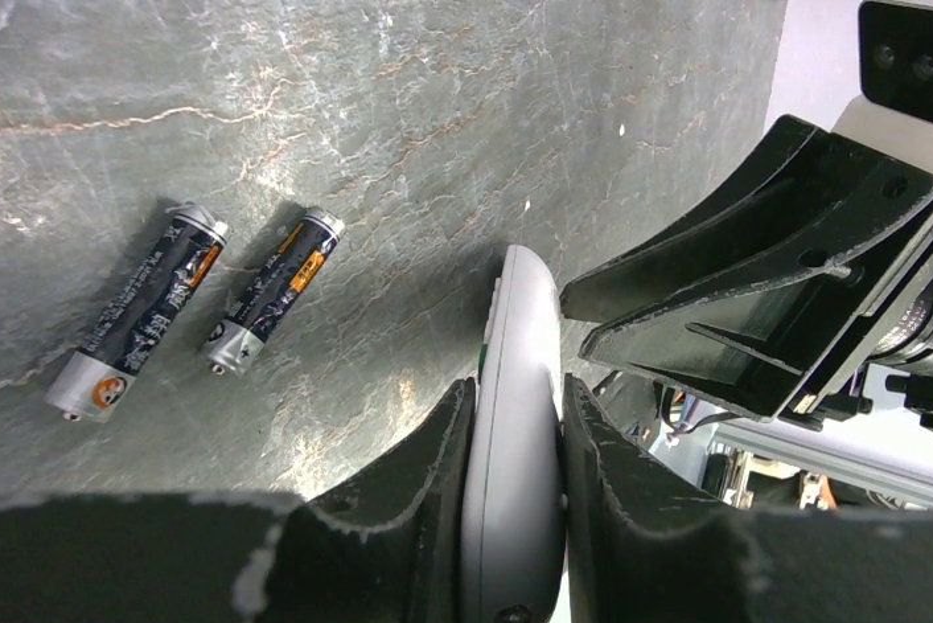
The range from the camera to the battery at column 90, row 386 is 9.5 cm.
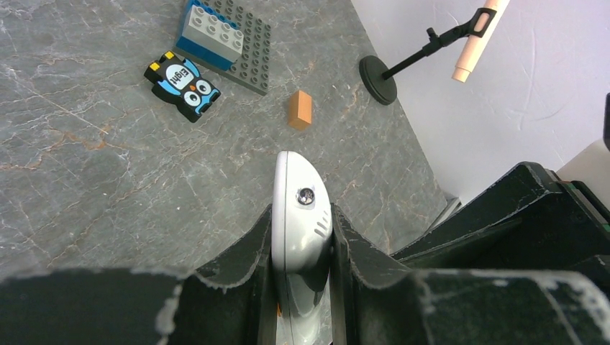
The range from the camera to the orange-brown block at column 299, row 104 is 43.9 cm.
